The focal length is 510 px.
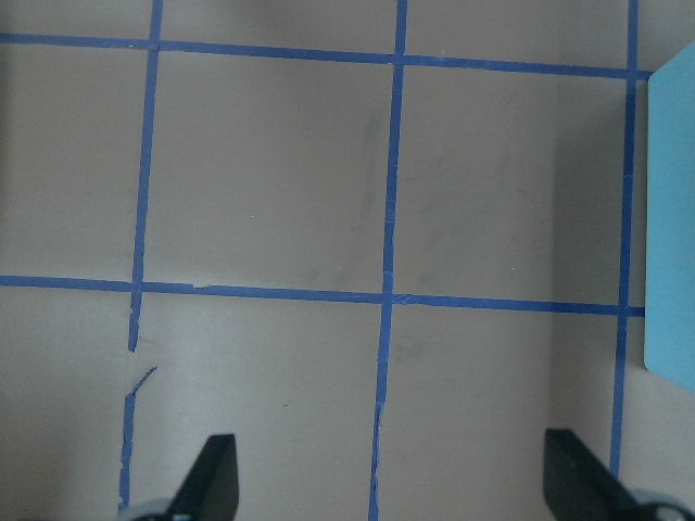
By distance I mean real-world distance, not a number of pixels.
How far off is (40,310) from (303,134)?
31.2 centimetres

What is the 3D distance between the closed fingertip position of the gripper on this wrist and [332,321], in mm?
343

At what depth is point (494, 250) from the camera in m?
0.506

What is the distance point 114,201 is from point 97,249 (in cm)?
5.0

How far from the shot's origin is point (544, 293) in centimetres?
50.7

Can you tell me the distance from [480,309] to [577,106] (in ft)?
0.746

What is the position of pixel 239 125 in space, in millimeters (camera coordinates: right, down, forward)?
(-110, -134, 502)

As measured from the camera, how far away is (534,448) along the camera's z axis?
0.505 meters

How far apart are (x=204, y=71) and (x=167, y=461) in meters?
0.389

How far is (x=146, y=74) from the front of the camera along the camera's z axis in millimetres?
501

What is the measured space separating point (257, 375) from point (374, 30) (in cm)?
36.2

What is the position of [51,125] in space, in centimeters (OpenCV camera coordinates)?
(-29.5, -13.4, 49.8)

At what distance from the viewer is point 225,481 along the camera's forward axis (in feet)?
0.437

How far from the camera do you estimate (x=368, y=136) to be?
505 mm

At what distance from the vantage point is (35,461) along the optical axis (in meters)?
0.494

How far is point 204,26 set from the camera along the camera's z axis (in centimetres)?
50.2

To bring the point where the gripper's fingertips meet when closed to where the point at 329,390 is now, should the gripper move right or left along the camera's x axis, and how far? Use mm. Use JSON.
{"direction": "left", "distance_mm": 32}

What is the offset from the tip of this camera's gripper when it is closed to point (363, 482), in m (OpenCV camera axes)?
(0.002, 0.162, 0.340)

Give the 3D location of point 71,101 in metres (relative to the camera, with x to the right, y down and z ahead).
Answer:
(-0.276, -0.158, 0.498)

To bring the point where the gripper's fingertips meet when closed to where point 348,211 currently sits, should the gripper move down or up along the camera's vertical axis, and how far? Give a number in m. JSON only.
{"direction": "up", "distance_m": 0.107}

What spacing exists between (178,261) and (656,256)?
0.467 meters

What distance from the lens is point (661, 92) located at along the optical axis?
487mm
